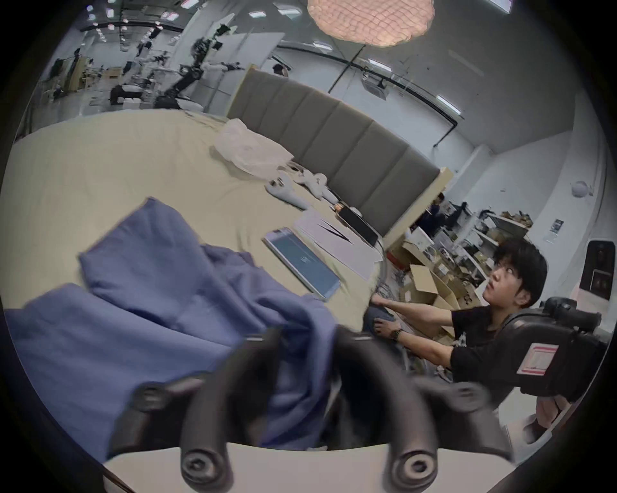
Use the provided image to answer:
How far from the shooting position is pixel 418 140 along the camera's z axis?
5336 mm

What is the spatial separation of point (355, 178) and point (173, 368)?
74.5cm

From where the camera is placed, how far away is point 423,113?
15.526 ft

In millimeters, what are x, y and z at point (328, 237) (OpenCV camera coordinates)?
(46, -23, 438)

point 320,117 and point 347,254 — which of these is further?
point 320,117

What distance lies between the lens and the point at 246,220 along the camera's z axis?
31.9 cm

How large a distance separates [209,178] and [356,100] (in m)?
8.131

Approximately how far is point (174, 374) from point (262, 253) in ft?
0.707

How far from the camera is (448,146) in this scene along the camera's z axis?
4.878 meters

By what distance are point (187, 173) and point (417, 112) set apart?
7.988 meters

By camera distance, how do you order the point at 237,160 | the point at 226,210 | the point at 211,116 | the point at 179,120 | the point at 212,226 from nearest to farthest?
the point at 212,226 < the point at 226,210 < the point at 237,160 < the point at 179,120 < the point at 211,116

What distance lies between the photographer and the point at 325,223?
48.3 centimetres

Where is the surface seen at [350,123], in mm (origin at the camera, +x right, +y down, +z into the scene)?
(166, -493, 605)

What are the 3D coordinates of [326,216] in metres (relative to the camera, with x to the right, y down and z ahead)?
(0.052, -0.091, 0.530)

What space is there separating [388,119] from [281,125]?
7.178 meters

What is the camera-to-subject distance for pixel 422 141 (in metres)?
5.285

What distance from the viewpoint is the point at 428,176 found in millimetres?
555

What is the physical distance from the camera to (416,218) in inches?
24.91

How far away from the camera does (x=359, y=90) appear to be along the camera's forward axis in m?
5.408

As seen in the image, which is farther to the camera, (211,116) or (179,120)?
(211,116)

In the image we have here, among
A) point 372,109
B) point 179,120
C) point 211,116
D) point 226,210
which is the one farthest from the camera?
point 372,109

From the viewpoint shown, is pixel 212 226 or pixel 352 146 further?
pixel 352 146
